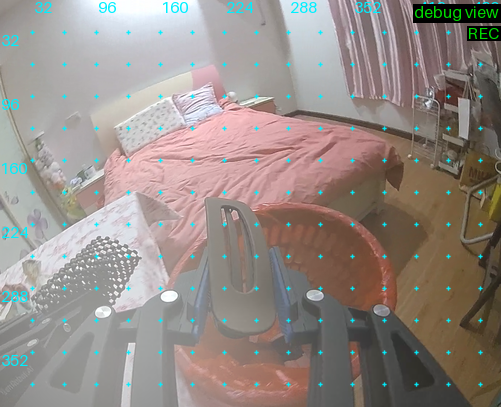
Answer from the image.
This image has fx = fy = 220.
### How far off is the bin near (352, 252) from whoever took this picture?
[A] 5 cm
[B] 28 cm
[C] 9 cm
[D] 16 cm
[B]

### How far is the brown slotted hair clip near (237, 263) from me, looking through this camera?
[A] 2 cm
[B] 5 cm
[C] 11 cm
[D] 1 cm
[C]

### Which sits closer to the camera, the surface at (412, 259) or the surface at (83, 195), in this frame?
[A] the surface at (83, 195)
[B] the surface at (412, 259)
[B]

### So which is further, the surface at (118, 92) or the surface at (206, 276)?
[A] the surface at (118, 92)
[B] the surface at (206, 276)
[A]

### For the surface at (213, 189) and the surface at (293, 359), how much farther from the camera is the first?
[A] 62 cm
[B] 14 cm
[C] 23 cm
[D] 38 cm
[A]

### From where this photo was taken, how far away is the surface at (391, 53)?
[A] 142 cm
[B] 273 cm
[A]

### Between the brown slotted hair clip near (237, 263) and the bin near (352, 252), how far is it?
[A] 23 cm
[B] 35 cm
[A]

